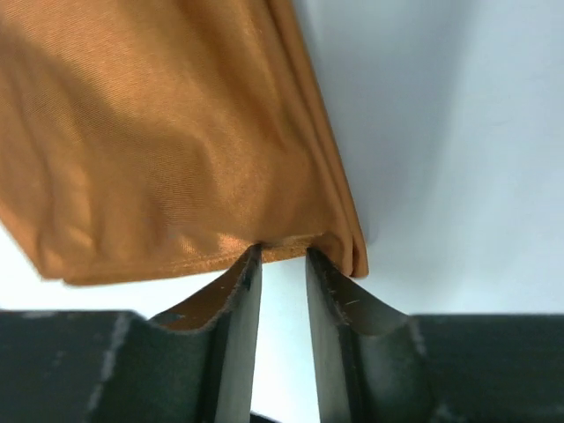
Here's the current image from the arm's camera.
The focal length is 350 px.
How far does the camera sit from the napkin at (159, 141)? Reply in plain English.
The napkin at (159, 141) lies at roughly 152 mm from the camera.
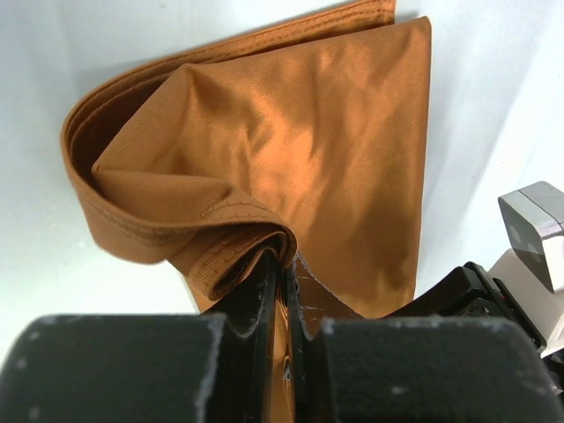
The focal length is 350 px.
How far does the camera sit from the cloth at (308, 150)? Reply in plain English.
The cloth at (308, 150) lies at roughly 195 mm from the camera.
